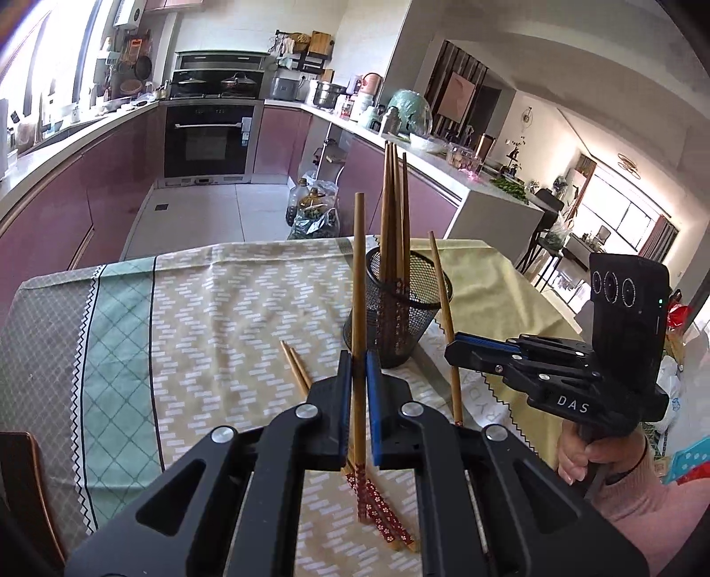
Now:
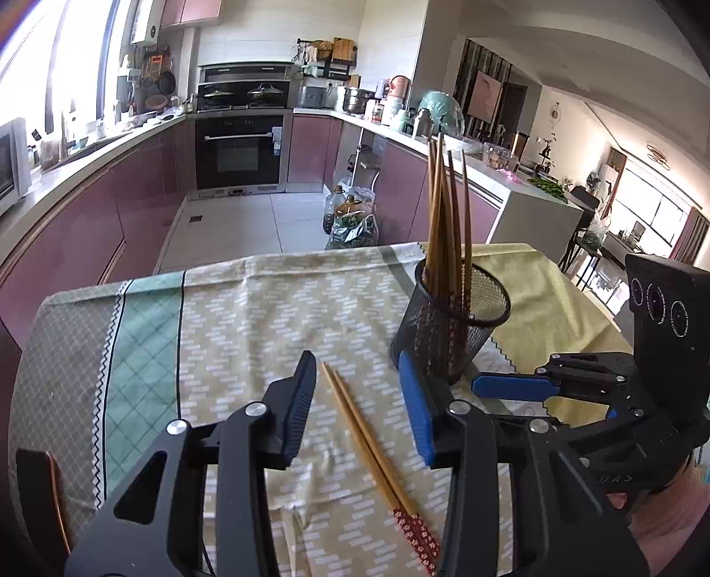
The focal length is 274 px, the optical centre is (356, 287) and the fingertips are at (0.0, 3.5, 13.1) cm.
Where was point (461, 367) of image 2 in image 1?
[408, 349]
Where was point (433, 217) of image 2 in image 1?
[384, 210]
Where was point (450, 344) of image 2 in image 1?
[397, 326]
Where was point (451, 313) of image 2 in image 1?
[399, 298]
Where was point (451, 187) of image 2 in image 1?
[403, 183]
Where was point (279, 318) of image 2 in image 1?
[242, 301]
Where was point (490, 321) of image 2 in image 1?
[432, 304]
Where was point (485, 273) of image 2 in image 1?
[426, 260]
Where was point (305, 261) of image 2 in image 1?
[266, 249]
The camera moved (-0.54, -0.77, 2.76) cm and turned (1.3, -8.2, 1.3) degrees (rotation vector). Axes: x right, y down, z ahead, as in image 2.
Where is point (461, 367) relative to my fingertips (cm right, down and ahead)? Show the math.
In image 1: (408, 349)
Lens distortion: too large to triangulate
Depth by eye ≈ 23.1 cm
Right of the camera ≈ 9.6 cm
Down from the camera ≈ 7.4 cm
Offset = (right, down, depth) - fingertips = (9.6, 7.4, 23.1) - (0.0, 3.5, 13.1) = (9.6, 3.9, 10.0) cm
Between the fingers? no
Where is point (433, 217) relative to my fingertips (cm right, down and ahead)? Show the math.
In image 1: (384, 210)
Lens distortion: too large to triangulate
Depth by eye ≈ 22.2 cm
Right of the camera ≈ 6.5 cm
Down from the camera ≈ -6.0 cm
Offset = (right, down, depth) - fingertips = (6.5, -6.0, 22.2) - (0.0, 3.5, 13.1) = (6.5, -9.5, 9.1) cm
Between the fingers? no
